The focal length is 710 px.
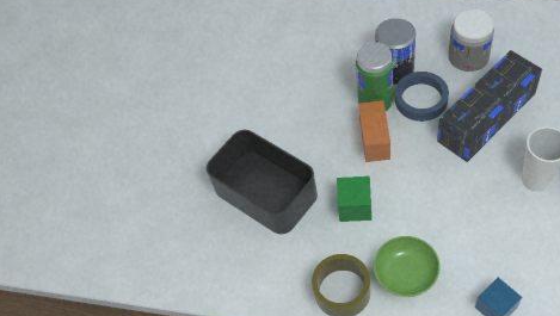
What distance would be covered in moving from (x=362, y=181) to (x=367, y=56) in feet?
0.72

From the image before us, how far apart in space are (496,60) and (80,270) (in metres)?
0.87

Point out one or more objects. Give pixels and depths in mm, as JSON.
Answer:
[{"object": "box", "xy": [488, 105], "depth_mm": 1226}, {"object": "cup", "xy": [546, 149], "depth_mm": 1181}]

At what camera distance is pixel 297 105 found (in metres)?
1.37

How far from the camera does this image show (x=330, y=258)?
1.14 metres

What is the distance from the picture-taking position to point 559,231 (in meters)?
1.16

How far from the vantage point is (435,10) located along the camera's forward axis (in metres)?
1.46

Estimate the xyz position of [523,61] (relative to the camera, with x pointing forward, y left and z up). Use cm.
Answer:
(126.8, -43.9, 17.4)

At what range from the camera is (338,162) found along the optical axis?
4.234 feet

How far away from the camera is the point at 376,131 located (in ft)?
4.10

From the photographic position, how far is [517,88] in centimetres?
123.8

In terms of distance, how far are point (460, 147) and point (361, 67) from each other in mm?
224

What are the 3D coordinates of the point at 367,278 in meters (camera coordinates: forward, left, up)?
(1.111, -0.138, -0.191)

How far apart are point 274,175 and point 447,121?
32.3 cm

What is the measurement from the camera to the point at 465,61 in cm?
133.4
